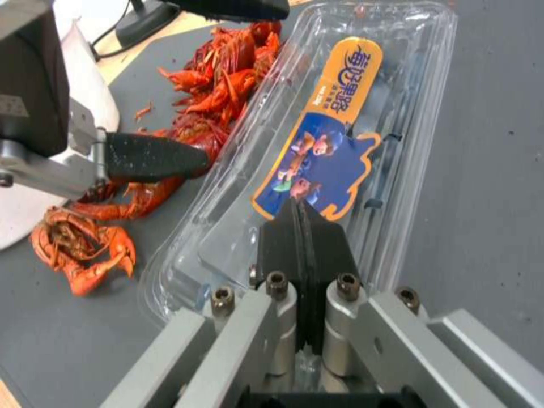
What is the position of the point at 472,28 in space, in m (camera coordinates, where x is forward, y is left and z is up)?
(0.209, -0.154, 0.101)

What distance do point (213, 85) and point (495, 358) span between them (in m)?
0.271

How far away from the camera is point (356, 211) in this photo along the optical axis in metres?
0.147

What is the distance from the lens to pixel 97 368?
0.531ft

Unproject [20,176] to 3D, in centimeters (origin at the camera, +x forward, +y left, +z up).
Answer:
(12.9, 11.9, 1.0)

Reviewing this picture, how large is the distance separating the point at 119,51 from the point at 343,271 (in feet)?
1.928

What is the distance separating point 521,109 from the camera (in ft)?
0.508

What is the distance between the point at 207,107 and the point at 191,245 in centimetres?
9.3

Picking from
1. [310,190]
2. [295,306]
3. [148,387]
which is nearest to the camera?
[148,387]

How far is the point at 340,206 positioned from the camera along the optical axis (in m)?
0.137

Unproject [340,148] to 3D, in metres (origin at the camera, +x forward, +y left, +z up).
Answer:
(0.153, -0.038, 0.023)

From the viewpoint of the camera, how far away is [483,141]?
15.2 cm

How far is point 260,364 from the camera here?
0.074 metres

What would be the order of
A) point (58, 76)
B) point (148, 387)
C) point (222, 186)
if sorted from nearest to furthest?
point (148, 387) → point (58, 76) → point (222, 186)

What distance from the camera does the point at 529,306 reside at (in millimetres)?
106

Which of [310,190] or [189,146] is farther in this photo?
[189,146]

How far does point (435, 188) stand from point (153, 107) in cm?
31.2

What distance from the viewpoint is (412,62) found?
7.65 inches

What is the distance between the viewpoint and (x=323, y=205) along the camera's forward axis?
0.139 m

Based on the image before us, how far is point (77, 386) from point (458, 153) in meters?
0.242

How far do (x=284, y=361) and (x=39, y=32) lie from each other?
120mm

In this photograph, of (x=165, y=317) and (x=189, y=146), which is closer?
(x=165, y=317)

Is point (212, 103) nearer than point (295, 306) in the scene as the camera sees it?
No
